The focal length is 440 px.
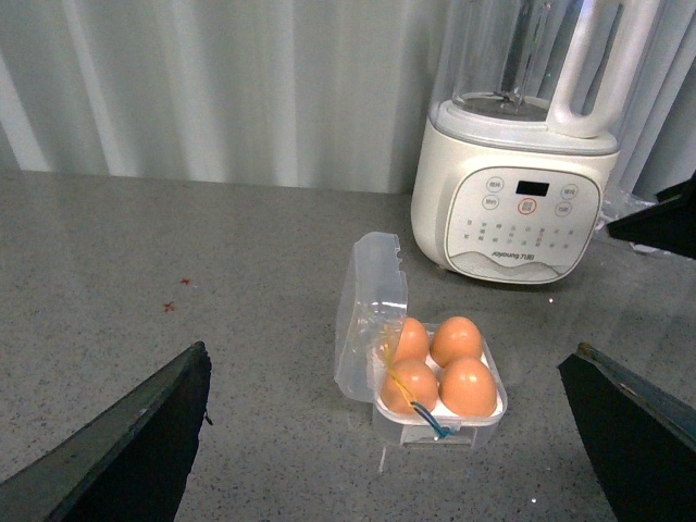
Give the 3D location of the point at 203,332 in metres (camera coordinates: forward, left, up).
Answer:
(0.419, 0.139, -0.063)

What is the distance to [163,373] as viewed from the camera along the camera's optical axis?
8.6 centimetres

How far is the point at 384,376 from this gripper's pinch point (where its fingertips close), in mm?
223

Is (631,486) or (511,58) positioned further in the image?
(511,58)

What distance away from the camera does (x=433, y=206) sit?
478 mm

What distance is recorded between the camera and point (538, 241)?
0.452 metres

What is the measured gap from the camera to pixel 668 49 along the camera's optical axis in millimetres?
571

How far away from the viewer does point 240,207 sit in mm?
681

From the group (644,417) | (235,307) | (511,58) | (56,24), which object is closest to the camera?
(644,417)

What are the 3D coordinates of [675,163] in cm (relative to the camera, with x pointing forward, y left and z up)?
(64.1, -49.0, 15.5)

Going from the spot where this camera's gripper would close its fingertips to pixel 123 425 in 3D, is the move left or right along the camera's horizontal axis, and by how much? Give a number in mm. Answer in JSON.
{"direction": "left", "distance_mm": 46}

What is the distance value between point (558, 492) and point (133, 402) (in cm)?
31.7

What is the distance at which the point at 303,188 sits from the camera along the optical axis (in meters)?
0.737

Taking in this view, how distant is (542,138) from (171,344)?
0.411 metres

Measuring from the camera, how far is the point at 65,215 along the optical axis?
61.5 centimetres

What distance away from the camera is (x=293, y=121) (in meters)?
0.662

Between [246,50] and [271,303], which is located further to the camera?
[246,50]

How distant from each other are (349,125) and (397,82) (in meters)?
0.093

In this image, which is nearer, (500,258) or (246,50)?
(500,258)

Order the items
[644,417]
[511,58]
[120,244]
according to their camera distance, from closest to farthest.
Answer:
[644,417]
[511,58]
[120,244]

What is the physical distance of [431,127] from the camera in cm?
47.2

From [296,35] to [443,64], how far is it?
236mm

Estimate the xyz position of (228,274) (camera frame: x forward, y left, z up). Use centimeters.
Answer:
(50.7, 13.9, -0.8)

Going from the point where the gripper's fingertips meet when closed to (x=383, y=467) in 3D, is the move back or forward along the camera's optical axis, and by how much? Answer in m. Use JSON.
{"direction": "forward", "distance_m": 0.206}

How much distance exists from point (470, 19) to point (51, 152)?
0.673 metres

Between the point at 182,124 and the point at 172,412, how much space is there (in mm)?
680

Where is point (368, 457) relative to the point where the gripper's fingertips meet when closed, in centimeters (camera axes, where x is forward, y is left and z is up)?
(21.2, -0.6, -11.6)
